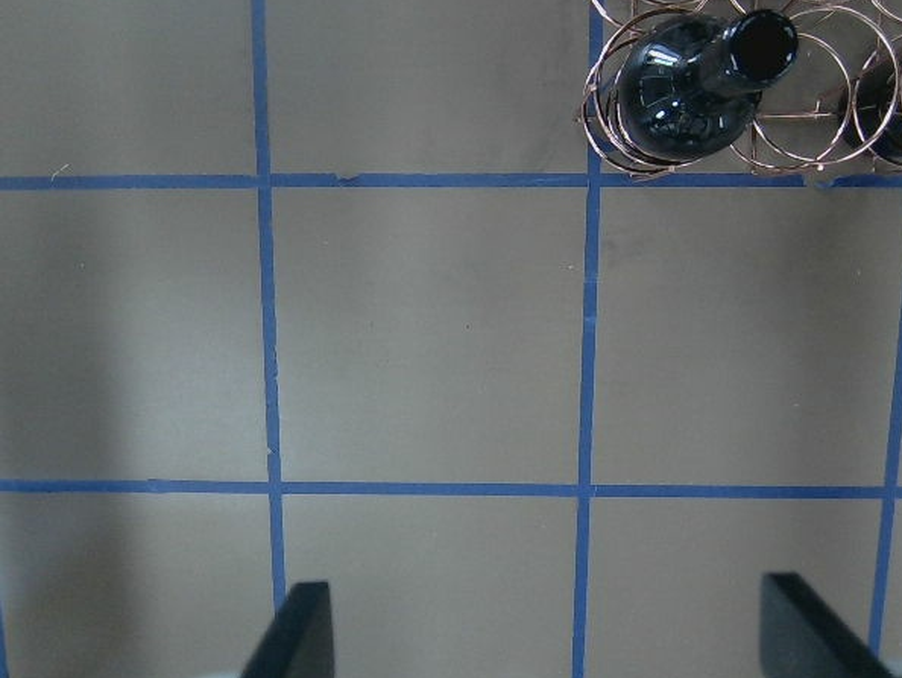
| wrist image vertical delta from the gripper axis to the bottle at (693, 78) | 15.7 cm up. |
| gripper approach distance the bottle at (693, 78) | 16.7 cm. |
| the bottle at (693, 78) left/right of gripper | Right. |
